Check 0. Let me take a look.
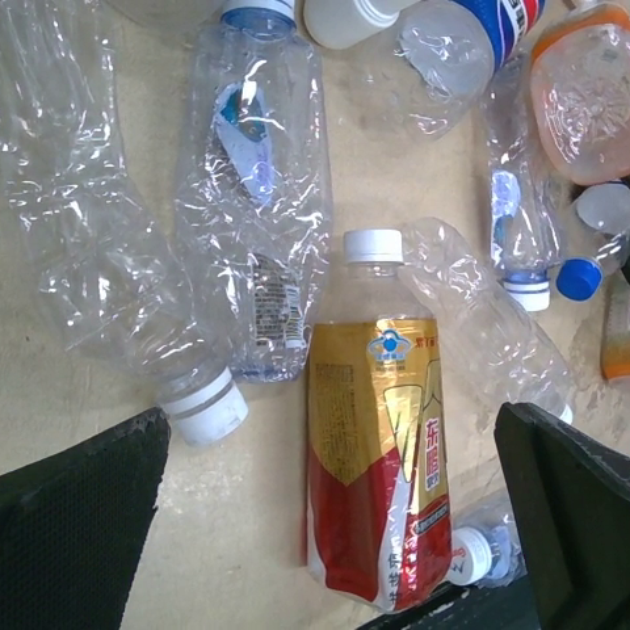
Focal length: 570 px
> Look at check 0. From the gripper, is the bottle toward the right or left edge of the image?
right
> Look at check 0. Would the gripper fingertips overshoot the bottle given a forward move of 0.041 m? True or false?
true
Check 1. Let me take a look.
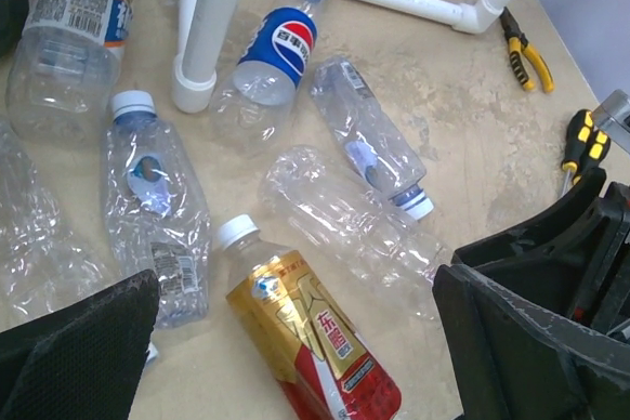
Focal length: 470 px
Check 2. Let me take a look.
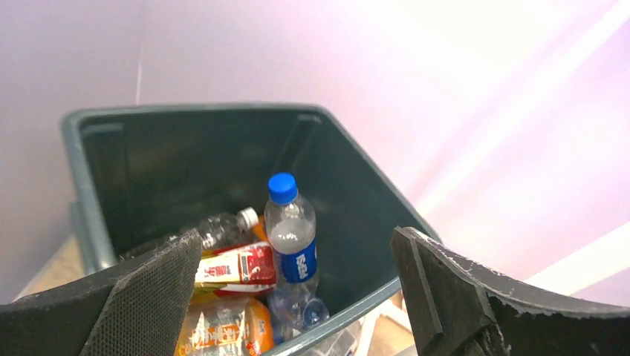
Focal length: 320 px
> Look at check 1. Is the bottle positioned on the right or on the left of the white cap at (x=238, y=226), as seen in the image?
left
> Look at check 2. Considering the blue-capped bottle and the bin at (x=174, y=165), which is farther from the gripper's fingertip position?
the bin
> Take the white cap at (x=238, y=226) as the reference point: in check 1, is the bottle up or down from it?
up
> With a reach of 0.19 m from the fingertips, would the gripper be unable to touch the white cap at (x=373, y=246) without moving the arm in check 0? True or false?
false
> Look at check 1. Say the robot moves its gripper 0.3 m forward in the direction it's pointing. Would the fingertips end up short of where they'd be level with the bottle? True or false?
false
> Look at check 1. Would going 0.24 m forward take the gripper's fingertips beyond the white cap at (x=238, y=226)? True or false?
true
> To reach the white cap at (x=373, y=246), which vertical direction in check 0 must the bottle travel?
up
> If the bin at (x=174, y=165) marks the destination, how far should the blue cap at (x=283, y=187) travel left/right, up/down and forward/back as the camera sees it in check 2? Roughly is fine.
0.14 m left, 0.03 m up, 0.05 m forward
